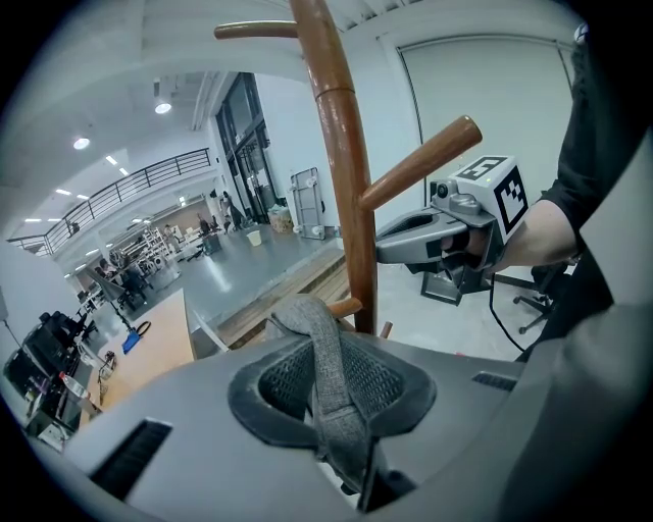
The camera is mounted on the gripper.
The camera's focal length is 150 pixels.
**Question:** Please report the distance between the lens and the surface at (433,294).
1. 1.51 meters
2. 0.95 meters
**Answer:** 1

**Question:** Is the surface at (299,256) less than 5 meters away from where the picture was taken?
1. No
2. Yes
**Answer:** 2

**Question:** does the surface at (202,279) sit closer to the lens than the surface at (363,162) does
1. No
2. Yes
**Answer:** 1

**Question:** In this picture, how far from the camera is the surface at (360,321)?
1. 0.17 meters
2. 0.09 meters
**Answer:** 1

